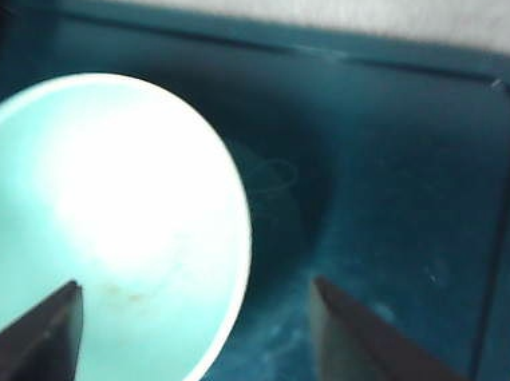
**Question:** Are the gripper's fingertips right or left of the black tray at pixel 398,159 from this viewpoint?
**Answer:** Left.

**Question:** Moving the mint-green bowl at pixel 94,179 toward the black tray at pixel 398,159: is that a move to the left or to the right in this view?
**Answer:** Right.

